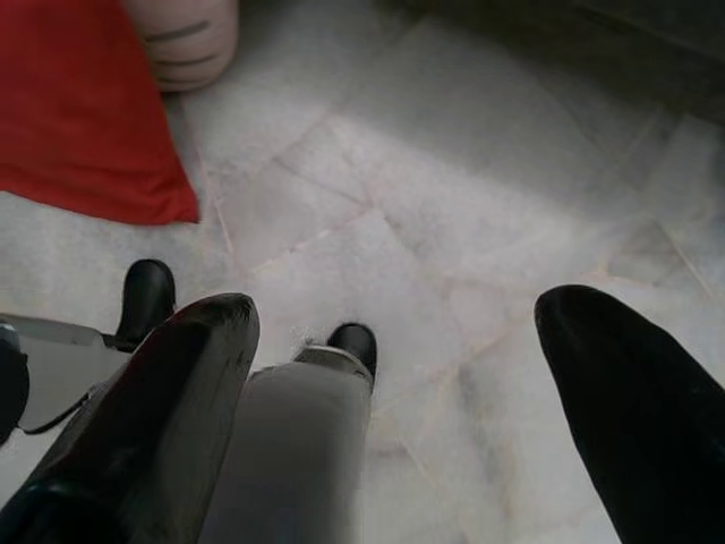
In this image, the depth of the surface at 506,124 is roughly 609mm.
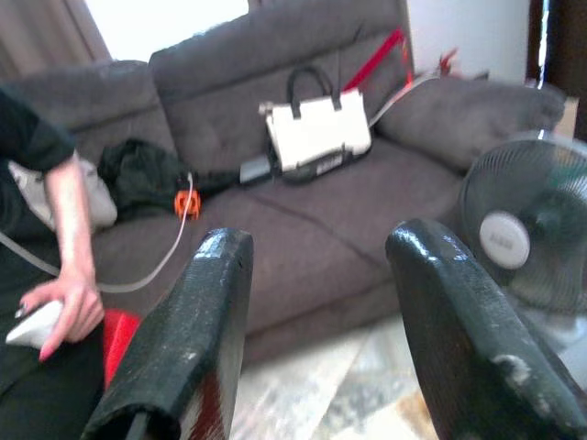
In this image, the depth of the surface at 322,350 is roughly 1068mm.
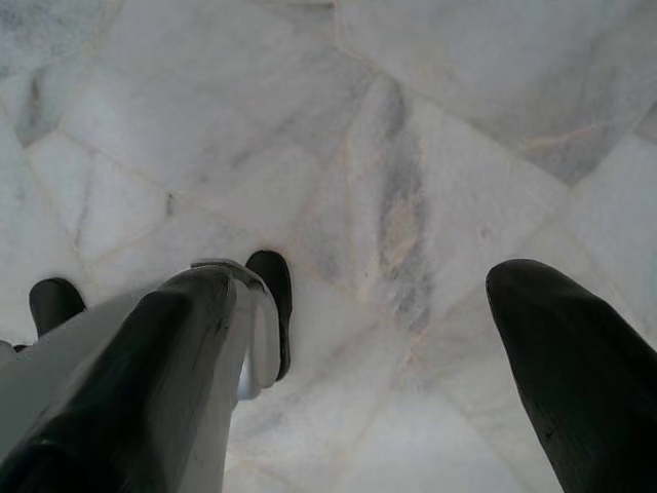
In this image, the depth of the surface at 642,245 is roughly 633mm.
